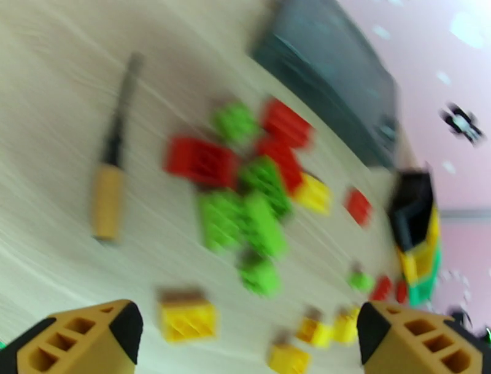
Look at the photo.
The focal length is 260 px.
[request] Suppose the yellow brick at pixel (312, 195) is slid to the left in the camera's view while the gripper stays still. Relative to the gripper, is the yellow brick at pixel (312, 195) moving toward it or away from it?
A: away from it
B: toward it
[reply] B
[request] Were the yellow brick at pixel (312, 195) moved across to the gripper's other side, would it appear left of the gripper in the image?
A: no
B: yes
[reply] B
